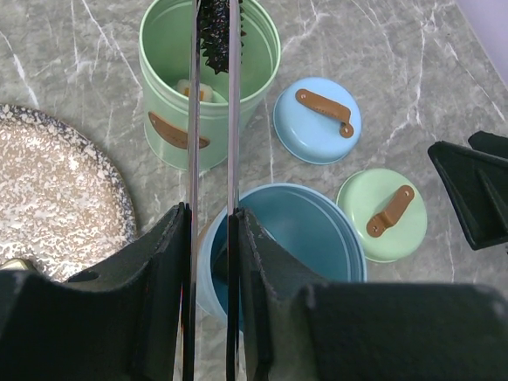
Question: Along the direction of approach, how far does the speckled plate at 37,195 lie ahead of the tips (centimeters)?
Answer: 11.1 centimeters.

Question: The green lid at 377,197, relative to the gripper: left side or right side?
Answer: Right, I think.

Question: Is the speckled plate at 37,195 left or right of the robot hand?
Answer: Should be left.

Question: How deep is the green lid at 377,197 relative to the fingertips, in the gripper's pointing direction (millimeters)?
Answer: Around 149 millimeters forward.

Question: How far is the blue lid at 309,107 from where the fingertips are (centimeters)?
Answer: Distance is 28.8 centimeters.

